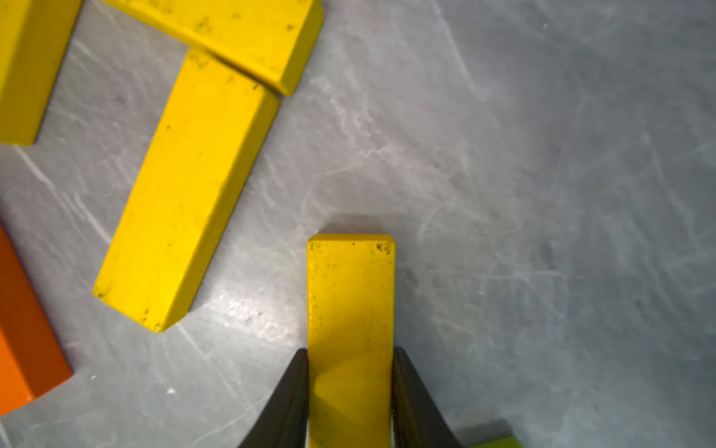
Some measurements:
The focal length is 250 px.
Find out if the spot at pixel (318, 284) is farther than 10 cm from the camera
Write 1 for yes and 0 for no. 0
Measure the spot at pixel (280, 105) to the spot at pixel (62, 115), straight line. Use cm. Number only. 9.1
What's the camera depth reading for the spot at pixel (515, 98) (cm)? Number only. 9.1
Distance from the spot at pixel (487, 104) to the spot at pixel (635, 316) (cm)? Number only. 9.2
